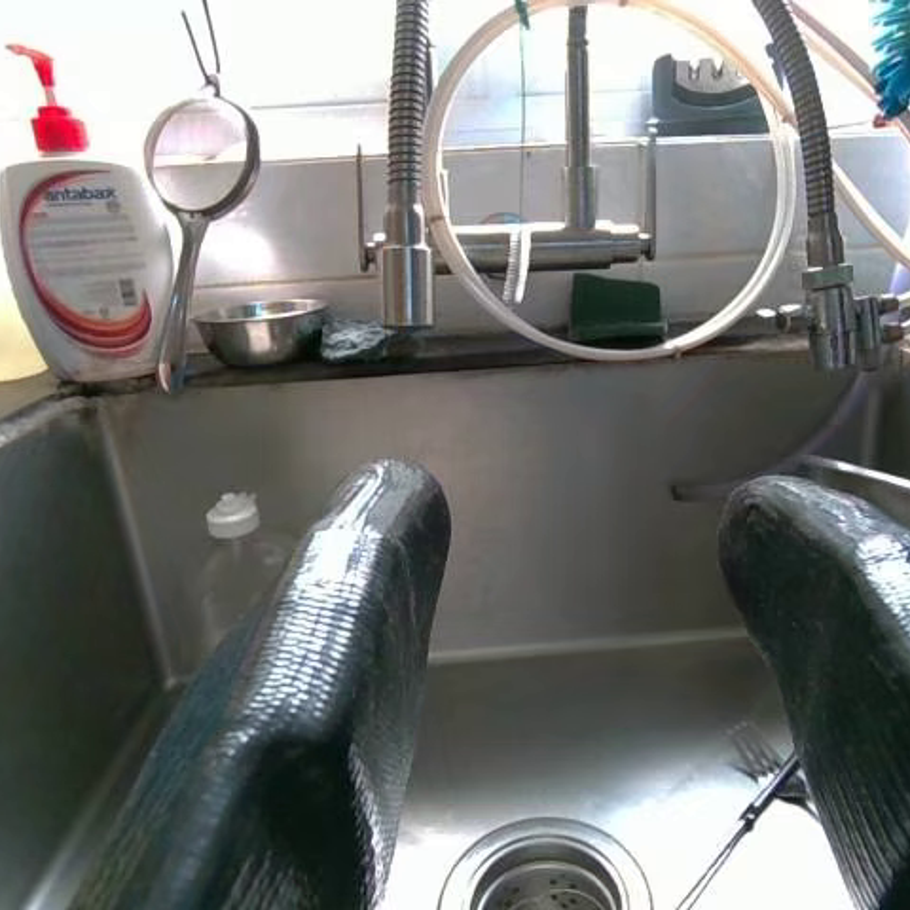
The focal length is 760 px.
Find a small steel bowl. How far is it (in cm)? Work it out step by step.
Position in the image: (266, 332)
Edge pixels: (203, 338), (320, 329)
Size in the image = sqrt((320 - 203)^2 + (338 - 329)^2) = 117 px
True size: about 7.2 cm
Depth = focal length * true size / size in the image = 760 * 7.2 / 117 = 46.8 cm
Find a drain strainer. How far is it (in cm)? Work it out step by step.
Position in the image: (537, 863)
Edge pixels: (455, 864), (637, 864)
Size in the image = 637 - 455 = 182 px
True size: about 9.5 cm
Depth = focal length * true size / size in the image = 760 * 9.5 / 182 = 39.7 cm
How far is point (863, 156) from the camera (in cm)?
51.7
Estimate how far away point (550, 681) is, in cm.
52.8
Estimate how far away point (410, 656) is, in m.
0.08
